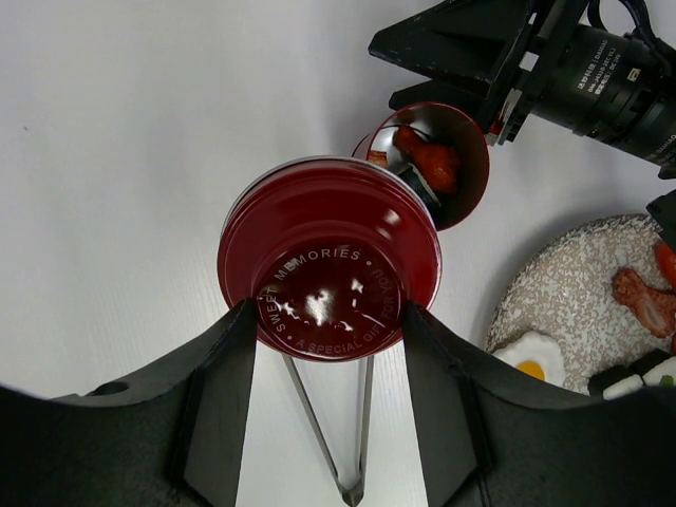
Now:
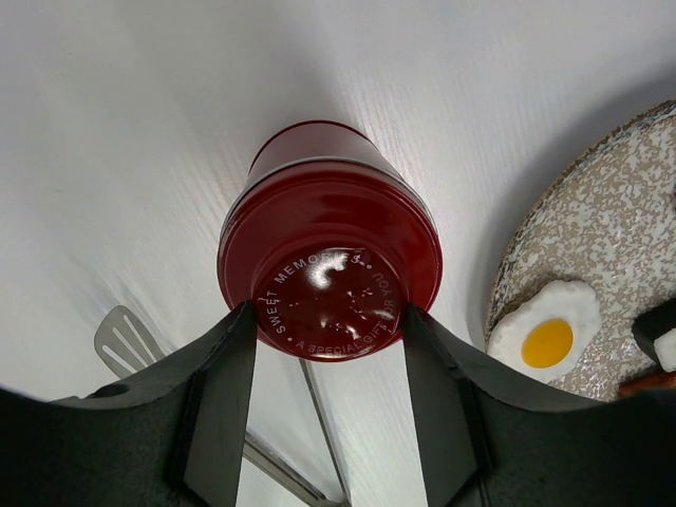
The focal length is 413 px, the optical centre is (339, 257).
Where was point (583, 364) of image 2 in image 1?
hidden
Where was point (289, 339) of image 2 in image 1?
moved
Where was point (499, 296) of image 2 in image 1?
[493, 333]
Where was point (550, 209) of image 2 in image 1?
[530, 277]
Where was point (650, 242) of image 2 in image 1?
[597, 316]
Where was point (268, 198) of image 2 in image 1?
moved
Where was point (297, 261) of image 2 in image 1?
moved
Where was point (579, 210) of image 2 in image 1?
[549, 283]
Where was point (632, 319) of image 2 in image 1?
[587, 378]
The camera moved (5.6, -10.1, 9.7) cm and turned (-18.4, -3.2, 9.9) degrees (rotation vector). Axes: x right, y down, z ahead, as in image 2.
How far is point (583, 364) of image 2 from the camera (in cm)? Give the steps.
Match in image 1: hidden, so can't triangulate
Depth ≈ 31.6 cm
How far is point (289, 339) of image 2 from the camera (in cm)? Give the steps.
Match in image 1: it moved, so can't triangulate
Depth ≈ 14.5 cm
